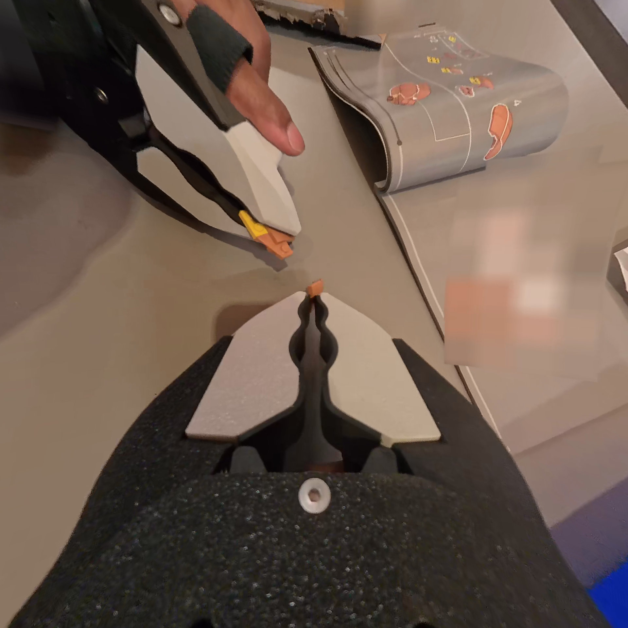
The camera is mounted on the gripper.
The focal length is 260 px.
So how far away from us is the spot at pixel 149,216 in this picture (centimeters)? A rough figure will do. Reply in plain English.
Around 18 centimeters.
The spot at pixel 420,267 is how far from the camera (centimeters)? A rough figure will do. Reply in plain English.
It's about 18 centimeters away.
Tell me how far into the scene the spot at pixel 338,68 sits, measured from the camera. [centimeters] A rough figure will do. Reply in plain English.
22 centimeters from the camera.
